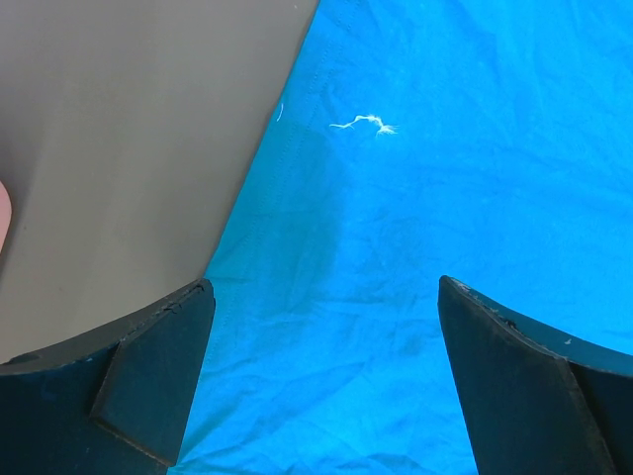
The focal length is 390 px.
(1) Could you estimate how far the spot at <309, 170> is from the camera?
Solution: It's 206mm away.
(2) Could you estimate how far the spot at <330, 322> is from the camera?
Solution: It's 202mm away.
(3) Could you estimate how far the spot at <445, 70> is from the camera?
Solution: It's 225mm away.
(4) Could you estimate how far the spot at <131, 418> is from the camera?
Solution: It's 88mm away.
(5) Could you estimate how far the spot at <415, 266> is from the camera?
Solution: It's 210mm away.
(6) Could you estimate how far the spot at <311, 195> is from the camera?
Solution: It's 205mm away.
